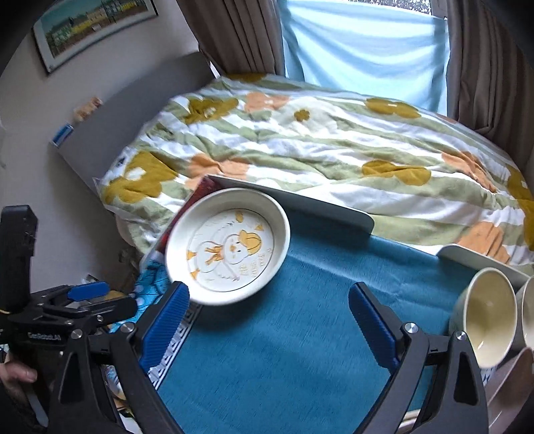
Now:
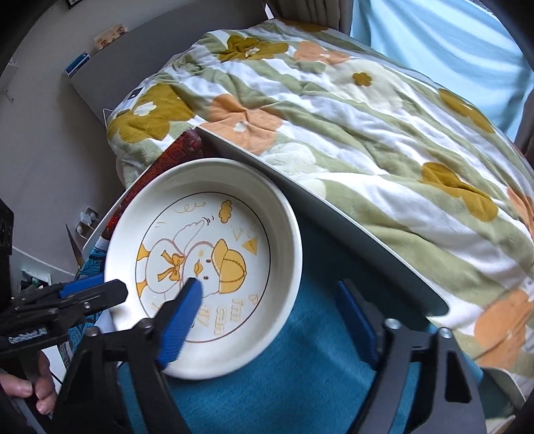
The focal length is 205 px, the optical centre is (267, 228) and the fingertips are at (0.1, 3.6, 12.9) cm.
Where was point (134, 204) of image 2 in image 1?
[178, 225]
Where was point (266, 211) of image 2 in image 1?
[264, 208]
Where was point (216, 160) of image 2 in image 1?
[226, 190]
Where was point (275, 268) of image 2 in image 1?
[275, 233]
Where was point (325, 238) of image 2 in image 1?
[299, 214]
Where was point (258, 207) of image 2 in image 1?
[259, 208]
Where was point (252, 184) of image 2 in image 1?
[252, 197]
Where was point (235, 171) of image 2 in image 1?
[241, 193]
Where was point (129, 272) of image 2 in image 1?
[184, 268]
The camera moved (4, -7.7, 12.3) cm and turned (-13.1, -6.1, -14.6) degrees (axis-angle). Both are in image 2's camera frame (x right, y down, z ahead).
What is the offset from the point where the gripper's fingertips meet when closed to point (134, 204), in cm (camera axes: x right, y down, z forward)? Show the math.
Same point in image 1: (178, 225)
Lens distortion: too large to triangulate
Estimated depth ≈ 16.8 cm
Right of the camera ≈ -13.0 cm
Down from the camera ≈ -2.3 cm
Offset = (right, down, depth) − fingertips = (-13.0, -2.3, 16.8) − (0.1, 3.6, 12.9) = (-13.1, -5.9, 3.9) cm
Between the fingers? no
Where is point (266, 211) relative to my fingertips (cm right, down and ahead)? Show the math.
Same point in image 1: (264, 208)
Lens distortion: small
Corrected for the turn = (264, 208) rotated by (13.1, 6.1, 14.6) degrees = (298, 162)
Parallax in y = 162 − 211 = -49 px
Pixels from centre = 162 − 228 = -66 px
Depth = (focal length × move down − pixels from centre × move ahead) / parallax = (205 × (-7.7) − (-66) × 12.3) / (-49) = (-1578.5 − (-811.8)) / (-49) = -766.7 / (-49) = 15.6 cm
Right of the camera = (x − centre x) × depth / focal length = (266 − 267) × 15.6 / 205 = -0.1 cm
Down from the camera = (y − centre y) × depth / focal length = (211 − 228) × 15.6 / 205 = -1.3 cm
Offset = (right, down, depth) − fingertips = (-0.1, -1.3, 15.6) − (0.1, 3.6, 12.9) = (-0.2, -4.9, 2.7) cm
Between the fingers? no
